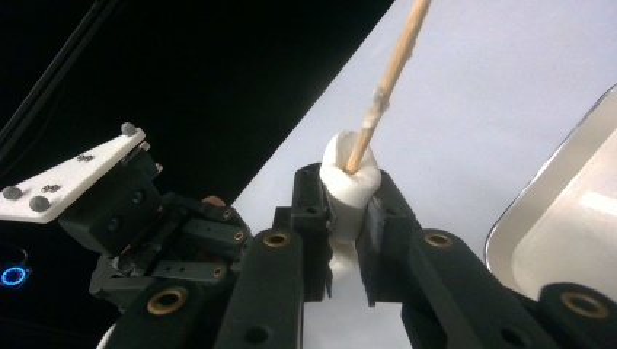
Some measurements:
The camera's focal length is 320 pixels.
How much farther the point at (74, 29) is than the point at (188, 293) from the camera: 771 millimetres.
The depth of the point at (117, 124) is 933 millimetres.
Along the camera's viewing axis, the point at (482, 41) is 291 millimetres out.
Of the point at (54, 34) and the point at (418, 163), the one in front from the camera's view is the point at (418, 163).
